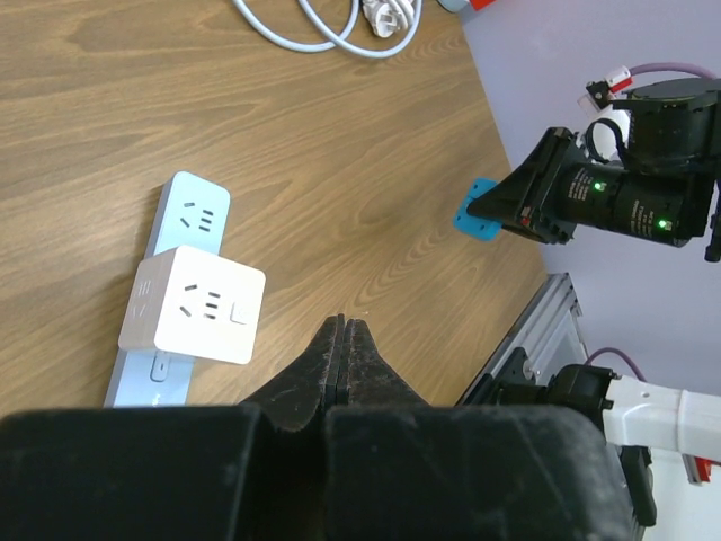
Is the white cube adapter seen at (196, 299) too wide for gripper fingers that max out at 0.05 meters? Format: JSON -> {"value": true}
Is the pale blue-grey power strip located up or down from the white cube adapter, as seen in the picture? Format: JSON -> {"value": "up"}
Must the white cube adapter go left or right to be in the horizontal centre of the picture? Format: JSON -> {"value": "right"}
